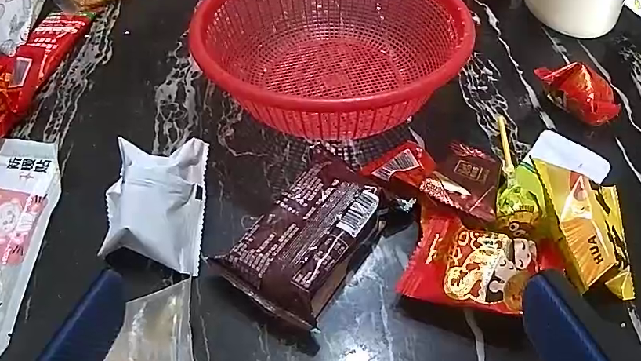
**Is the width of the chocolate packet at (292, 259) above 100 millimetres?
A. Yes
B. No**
B

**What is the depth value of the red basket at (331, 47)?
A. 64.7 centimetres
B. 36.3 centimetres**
B

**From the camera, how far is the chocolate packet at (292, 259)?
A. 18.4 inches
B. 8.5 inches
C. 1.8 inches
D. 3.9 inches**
B

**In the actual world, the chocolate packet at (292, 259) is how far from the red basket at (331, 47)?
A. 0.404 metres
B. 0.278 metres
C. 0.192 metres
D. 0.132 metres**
C

